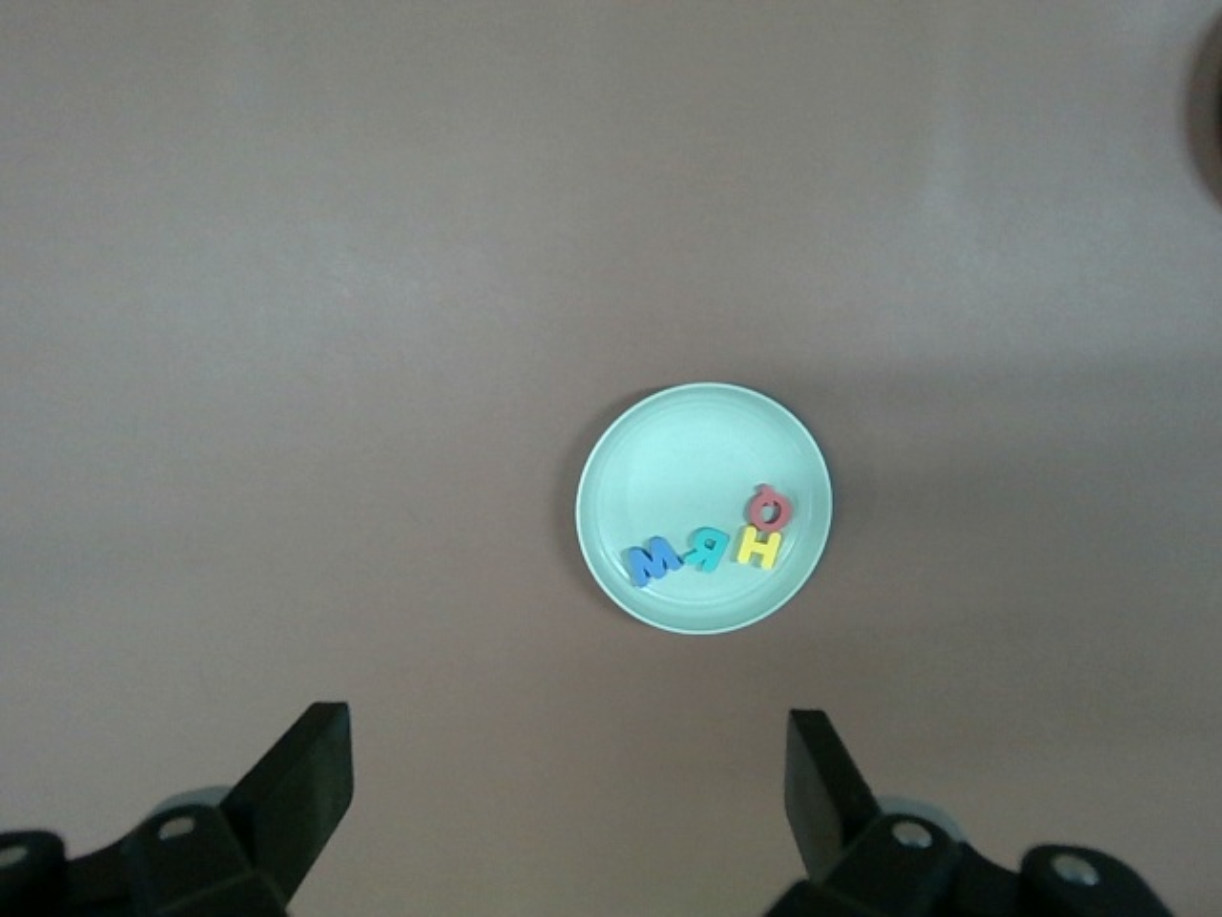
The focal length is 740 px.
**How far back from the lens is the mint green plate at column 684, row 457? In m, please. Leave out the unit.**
0.588

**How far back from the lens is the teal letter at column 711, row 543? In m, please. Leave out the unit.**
0.595

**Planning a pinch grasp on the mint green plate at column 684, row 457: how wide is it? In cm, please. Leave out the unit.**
19.9

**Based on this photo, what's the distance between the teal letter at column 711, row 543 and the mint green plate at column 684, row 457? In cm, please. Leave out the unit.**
7.3

